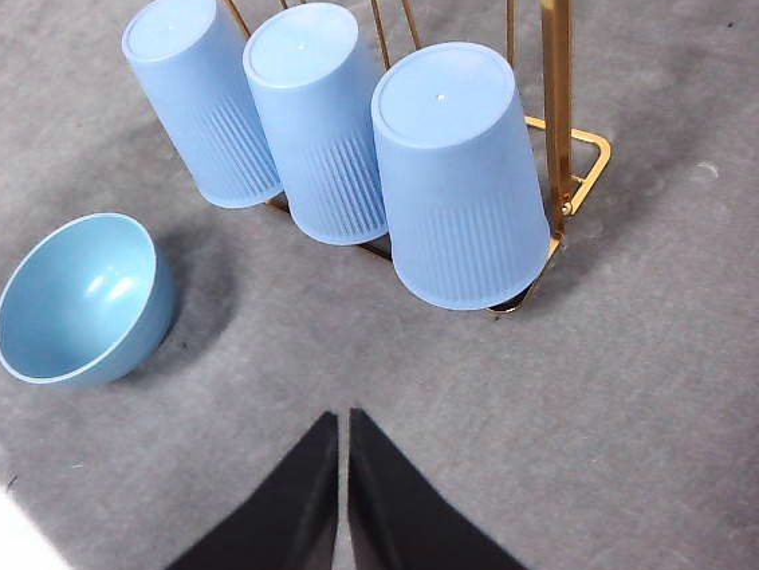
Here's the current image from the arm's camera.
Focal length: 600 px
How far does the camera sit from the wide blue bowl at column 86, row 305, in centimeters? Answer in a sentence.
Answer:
Along the camera's viewing axis, the wide blue bowl at column 86, row 305 is 43.3cm out.
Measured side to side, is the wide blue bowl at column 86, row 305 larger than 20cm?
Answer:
No.
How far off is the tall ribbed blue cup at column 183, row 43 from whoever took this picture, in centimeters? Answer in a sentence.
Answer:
The camera is separated from the tall ribbed blue cup at column 183, row 43 by 30.7cm.
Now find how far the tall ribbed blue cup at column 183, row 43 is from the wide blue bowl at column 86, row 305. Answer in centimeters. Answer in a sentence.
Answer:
distance from the wide blue bowl at column 86, row 305 to the tall ribbed blue cup at column 183, row 43 is roughly 21.2cm
